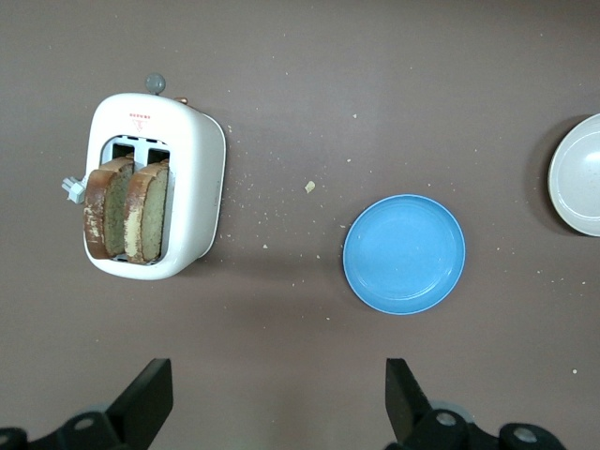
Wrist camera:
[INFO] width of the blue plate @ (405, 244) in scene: 19.7 centimeters
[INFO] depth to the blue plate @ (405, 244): 59.9 centimeters
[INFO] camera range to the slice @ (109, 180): 36.7 centimeters
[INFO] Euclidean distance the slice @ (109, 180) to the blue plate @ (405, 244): 43.9 centimeters
